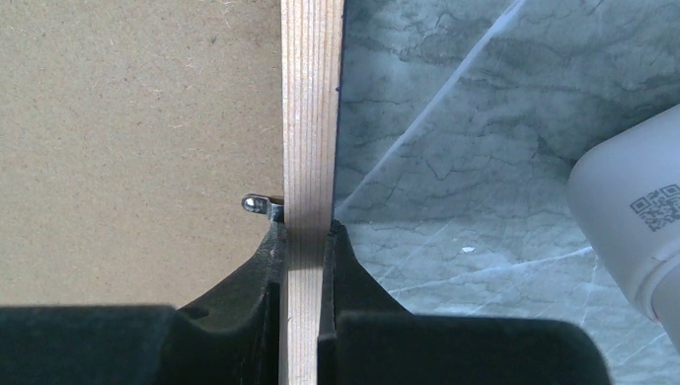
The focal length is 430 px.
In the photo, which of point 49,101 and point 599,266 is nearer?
point 49,101

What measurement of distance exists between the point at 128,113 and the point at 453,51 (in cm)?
9.8

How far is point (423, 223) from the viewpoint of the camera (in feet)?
0.513

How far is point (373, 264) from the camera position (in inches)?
6.71

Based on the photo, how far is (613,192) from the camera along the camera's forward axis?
10.9cm

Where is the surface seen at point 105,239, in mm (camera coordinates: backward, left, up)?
(-163, 91, -18)

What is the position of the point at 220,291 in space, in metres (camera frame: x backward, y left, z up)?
(-0.086, 0.024, -0.020)

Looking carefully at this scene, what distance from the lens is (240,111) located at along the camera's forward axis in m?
0.127

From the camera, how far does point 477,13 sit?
0.370 ft

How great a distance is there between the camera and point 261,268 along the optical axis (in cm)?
10.0

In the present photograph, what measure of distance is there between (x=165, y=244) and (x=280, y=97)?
0.079 meters

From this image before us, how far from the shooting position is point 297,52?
107mm

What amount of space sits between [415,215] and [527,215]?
0.038m

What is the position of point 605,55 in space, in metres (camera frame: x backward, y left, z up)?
(-0.117, -0.072, 0.037)

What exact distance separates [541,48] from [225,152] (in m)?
0.097

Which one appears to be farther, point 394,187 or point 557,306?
point 557,306

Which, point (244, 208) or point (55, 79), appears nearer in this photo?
point (55, 79)

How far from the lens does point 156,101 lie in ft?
0.411

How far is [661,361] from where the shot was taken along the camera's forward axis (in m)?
0.191

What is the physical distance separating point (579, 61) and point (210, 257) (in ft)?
0.460

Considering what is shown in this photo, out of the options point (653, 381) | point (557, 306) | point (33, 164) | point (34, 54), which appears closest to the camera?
point (34, 54)

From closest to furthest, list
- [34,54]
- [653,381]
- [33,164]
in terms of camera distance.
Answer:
[34,54] → [33,164] → [653,381]

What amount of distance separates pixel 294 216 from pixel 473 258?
7.3 centimetres
